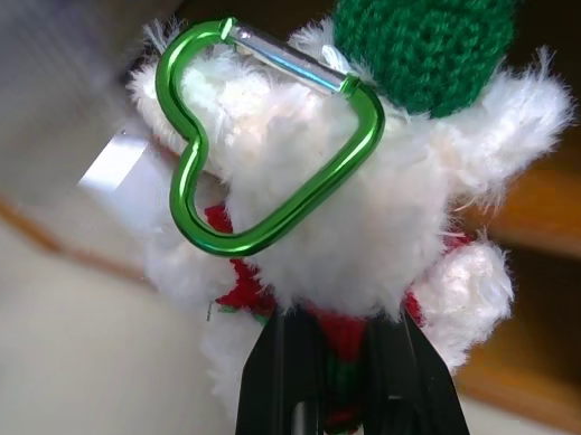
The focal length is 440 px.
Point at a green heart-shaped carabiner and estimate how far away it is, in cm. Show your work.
Location: (228, 30)
Edges: (199, 248), (294, 49)
Apparent size = sqrt((294 - 199)^2 + (248 - 49)^2) = 221 px
Real size: about 3.9 cm
Distance = focal length * real size / apparent size = 440 * 3.9 / 221 = 7.8 cm
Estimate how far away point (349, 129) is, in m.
0.076
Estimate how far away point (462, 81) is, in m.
0.076
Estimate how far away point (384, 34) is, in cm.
7.5
